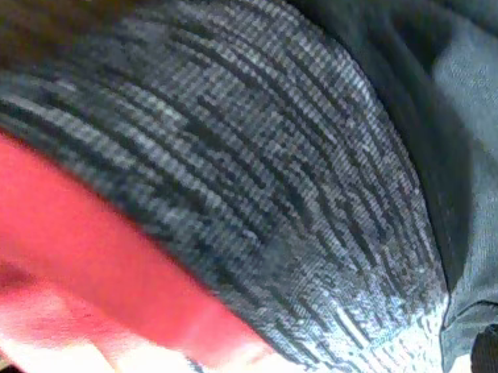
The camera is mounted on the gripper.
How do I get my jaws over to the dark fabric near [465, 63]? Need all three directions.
4.7 cm right, 5.4 cm up and 4.4 cm forward from the fingertips.
